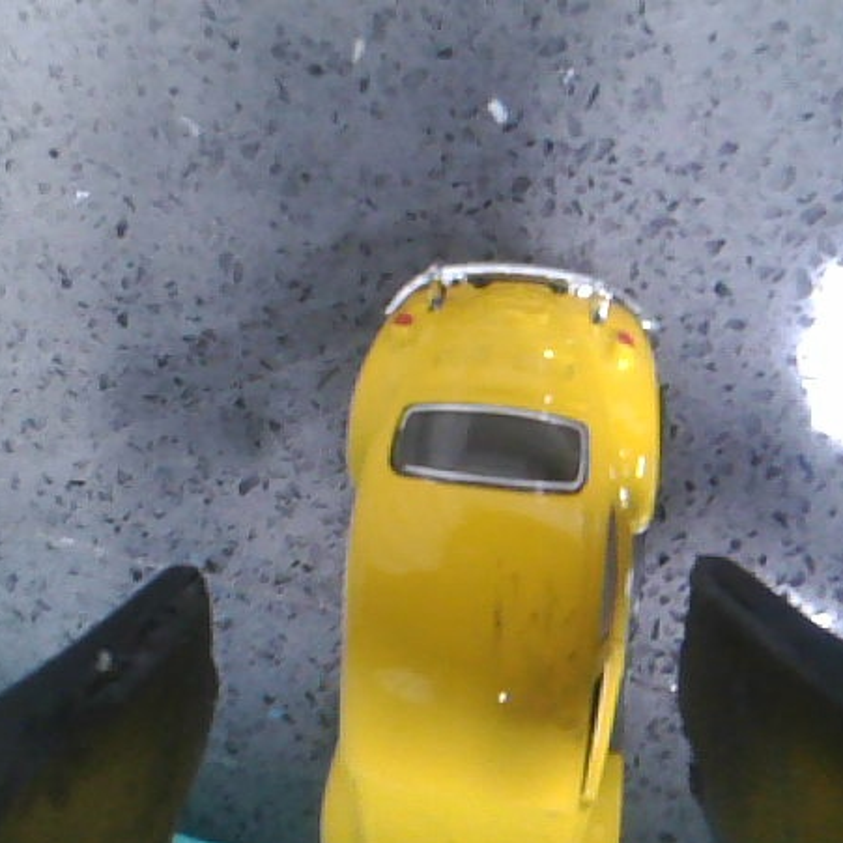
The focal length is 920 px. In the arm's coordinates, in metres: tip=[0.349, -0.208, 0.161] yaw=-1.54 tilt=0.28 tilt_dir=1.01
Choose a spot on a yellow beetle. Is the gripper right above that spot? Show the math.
Yellow beetle: pixel (505, 412)
Spot straight below the gripper: (435, 673)
Offset right in the picture ~ 0.007 m
Offset up in the picture ~ 0.034 m
Picture right, in the arm's axes = (cos(yaw), sin(yaw)) = (cos(-1.54), sin(-1.54)) = (0.031, -1.000)
Picture up, in the arm's axes = (-sin(yaw), cos(yaw)) = (1.000, 0.031)
Move = offset right * picture right + offset up * picture up = 0.007 * (0.031, -1.000) + 0.034 * (1.000, 0.031) = (0.034, -0.006) m
New position = tip + move = (0.349, -0.208) + (0.034, -0.006) = (0.383, -0.214) m
Length of the move = sqrt(0.034**2 + (-0.006)**2) = 0.035 m
Lined up (within 0.02 m)? 0.035 >= 0.02, so no
